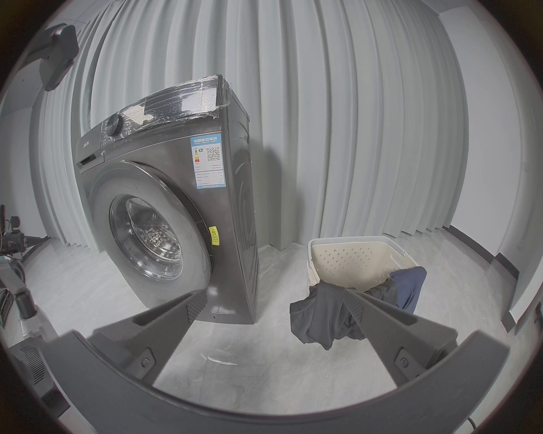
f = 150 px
[request] what is the distance from camera to the surface at 148,304 minus the distance to the surface at 149,129
[reply] 11.2in
[request] What's the additional depth of the clothes seen at 339,308 compared with the washing machine seen at 163,197?
[reply] 2.2in
[request] camera-to-surface at 276,210 minus camera-to-surface at 208,122?
[reply] 27.0in
